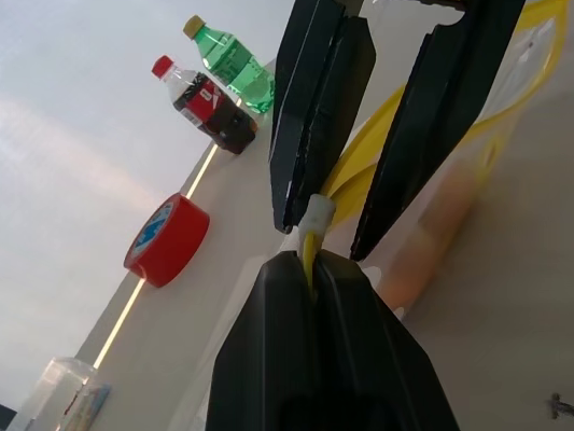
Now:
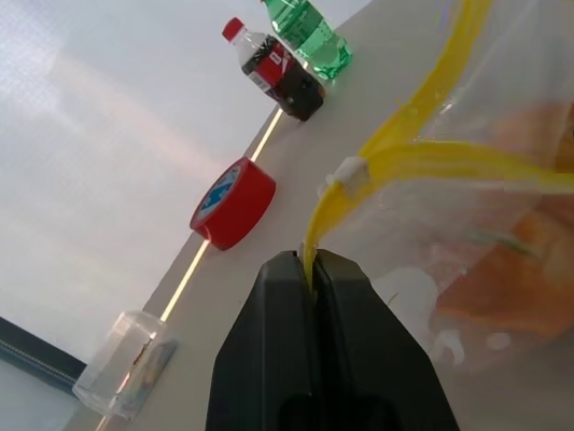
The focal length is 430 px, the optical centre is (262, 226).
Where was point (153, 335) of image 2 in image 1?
[85, 381]
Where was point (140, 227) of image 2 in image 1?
[77, 264]
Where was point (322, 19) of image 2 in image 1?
[251, 57]
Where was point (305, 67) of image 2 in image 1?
[236, 102]
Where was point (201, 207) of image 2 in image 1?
[136, 244]
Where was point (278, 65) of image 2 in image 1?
[208, 101]
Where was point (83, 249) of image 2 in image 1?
[15, 290]
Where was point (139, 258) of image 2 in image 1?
[77, 296]
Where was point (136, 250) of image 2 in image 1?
[73, 288]
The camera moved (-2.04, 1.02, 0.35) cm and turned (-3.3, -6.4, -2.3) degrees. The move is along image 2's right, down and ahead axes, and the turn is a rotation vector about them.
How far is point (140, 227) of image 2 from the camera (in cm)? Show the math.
Match in image 1: (77, 264)
Lens distortion: small
Without the rotation = (77, 264) rotated by (3.3, 6.4, 2.3) degrees = (131, 232)
Shift in x = 131 - 140 = -9 px, too small to triangulate
Depth ~ 85.8 cm
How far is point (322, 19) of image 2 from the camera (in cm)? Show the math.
Match in image 1: (251, 57)
Lens distortion: small
Without the rotation = (251, 57) rotated by (3.3, 6.4, 2.3) degrees = (307, 28)
Shift in x = 307 - 322 = -15 px
Pixels from centre = 307 - 262 = 45 px
Depth = (focal length * move right - pixels from centre * move ahead) / shift = (430 * (-2.04) - 45 * 0.35) / (-15) = (-877.2 - 15.75) / (-15) = -892.95 / (-15) = 59.5 cm
